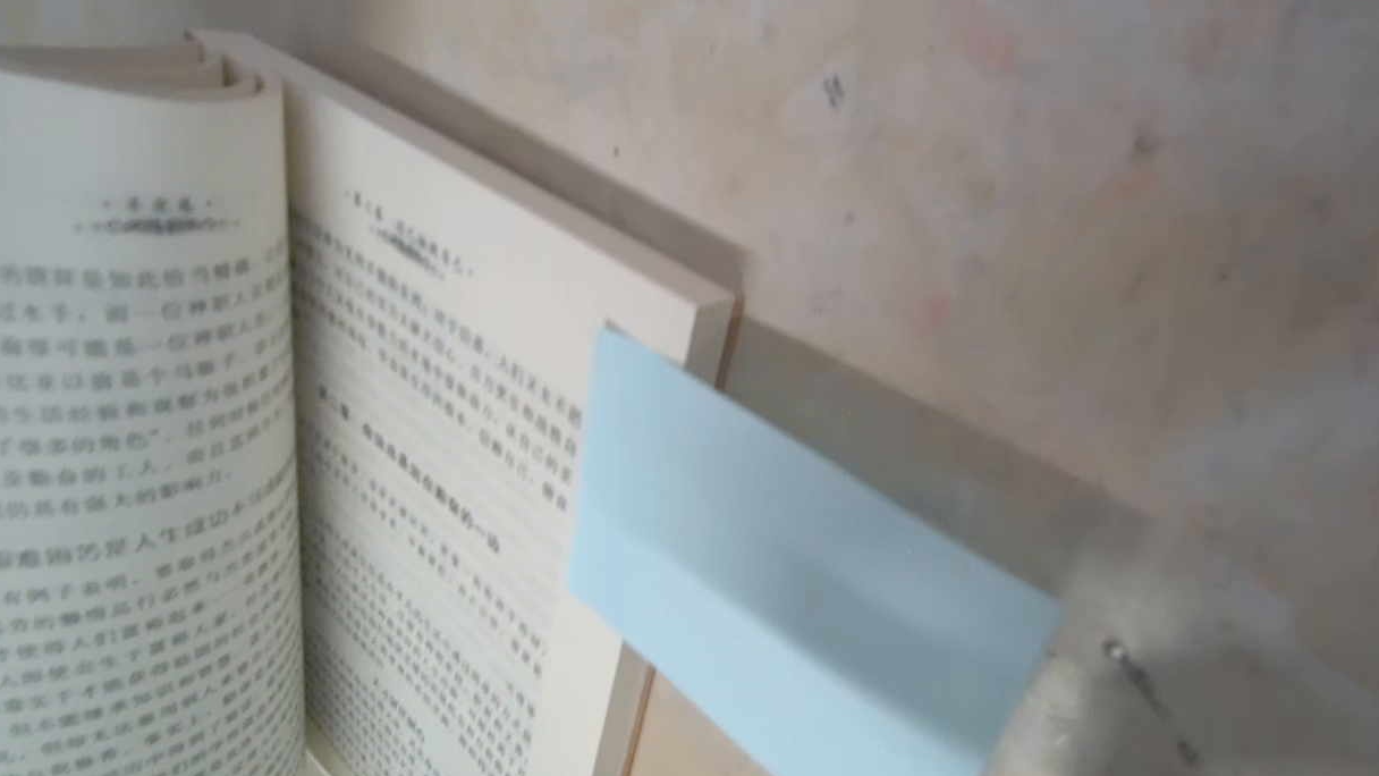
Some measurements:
**Before I go further, how long is the pale blue sticky note @ (840, 635)? In cm, please. Round it. Reply in plain English.**
7 centimeters, roughly.

**Estimate depth: the pale blue sticky note @ (840, 635). In cm, please. Round it. Reply in plain English.**
Its depth is about 11 centimeters.

